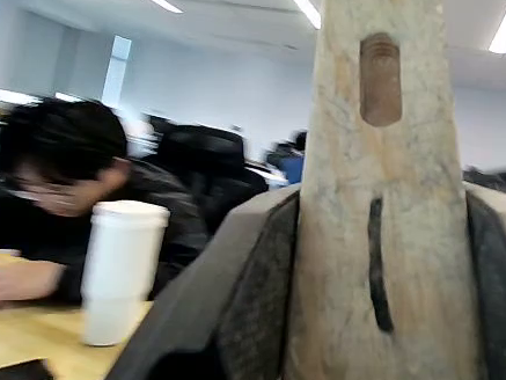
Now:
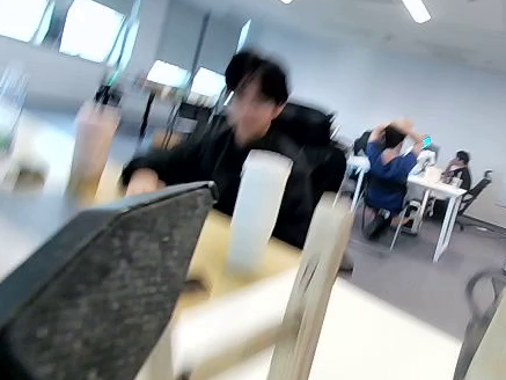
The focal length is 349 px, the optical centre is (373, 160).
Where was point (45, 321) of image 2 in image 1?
on the gripper
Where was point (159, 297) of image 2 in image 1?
on the gripper
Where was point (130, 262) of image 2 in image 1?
on the gripper
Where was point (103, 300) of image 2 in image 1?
on the gripper
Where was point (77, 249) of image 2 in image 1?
on the gripper
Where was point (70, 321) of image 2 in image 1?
on the gripper
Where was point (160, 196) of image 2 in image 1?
on the gripper
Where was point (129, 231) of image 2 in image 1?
on the gripper
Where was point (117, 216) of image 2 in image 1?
on the gripper
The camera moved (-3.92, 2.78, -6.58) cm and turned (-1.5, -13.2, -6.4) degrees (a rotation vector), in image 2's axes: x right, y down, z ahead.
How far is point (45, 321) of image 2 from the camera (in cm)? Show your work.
Same point in image 1: it moves with the camera, so can't triangulate
Depth by eye ≈ 4.8 cm
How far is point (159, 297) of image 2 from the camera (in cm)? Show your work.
Same point in image 1: it moves with the camera, so can't triangulate
Depth by eye ≈ 6.9 cm
